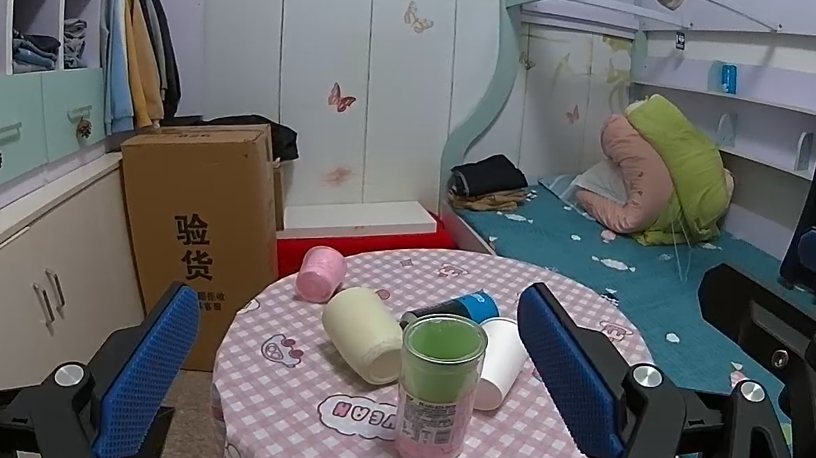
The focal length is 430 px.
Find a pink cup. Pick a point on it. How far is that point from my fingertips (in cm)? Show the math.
Where the fingertips would meet: pixel (357, 279), depth ~ 13.1 cm
Pink cup: pixel (319, 273), depth ~ 58.0 cm
Ahead = object depth - fingertip depth = 58.0 - 13.1 = 44.9 cm
Right of the fingertips ~ -5.3 cm
Down from the fingertips ~ 11.1 cm
Distance = sqrt(ahead**2 + right**2 + down**2) = sqrt(44.9**2 + (-5.3)**2 + 11.1**2) = 46.6 cm
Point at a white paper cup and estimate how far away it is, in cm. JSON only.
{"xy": [497, 363], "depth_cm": 37.3}
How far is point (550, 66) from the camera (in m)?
1.93
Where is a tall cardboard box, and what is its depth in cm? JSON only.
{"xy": [201, 235], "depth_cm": 119.9}
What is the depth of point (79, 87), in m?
1.02
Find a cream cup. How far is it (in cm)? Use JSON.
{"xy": [361, 333], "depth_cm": 42.0}
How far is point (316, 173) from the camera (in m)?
1.92
